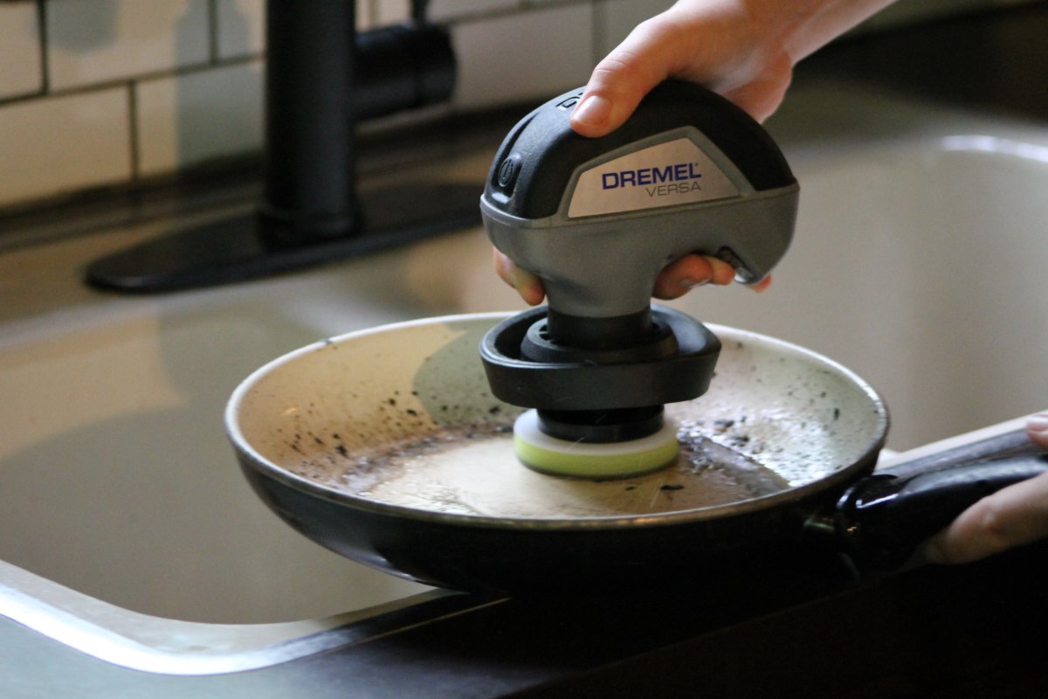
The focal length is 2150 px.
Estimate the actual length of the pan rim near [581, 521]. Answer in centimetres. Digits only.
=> 25.1
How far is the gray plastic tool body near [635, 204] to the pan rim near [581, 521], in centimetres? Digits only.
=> 15.4
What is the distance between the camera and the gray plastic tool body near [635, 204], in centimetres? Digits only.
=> 89.4
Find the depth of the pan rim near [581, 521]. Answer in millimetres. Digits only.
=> 808
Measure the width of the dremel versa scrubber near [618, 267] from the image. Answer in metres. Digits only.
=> 0.118
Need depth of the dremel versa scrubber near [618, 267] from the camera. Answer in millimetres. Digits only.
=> 907
